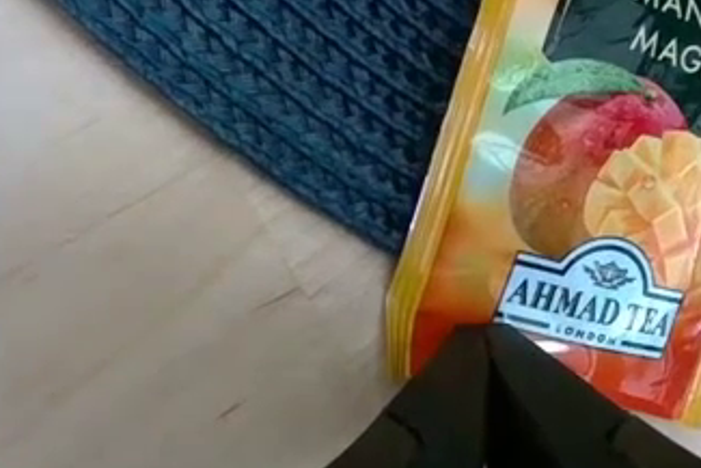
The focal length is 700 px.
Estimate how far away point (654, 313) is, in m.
0.114
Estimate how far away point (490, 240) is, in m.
0.106
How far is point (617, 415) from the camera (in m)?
0.075
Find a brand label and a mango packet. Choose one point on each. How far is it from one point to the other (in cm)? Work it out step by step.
Brand label: at (585, 300), depth: about 11.1 cm
Mango packet: at (656, 57), depth: about 10.6 cm
Gap in the image plane: about 3.9 cm
Depth gap = 11.1 - 10.6 = 0.5 cm
Total distance = sqrt(gap in the image plane^2 + depth gap^2) = sqrt(3.9^2 + 0.5^2) = 3.9 cm
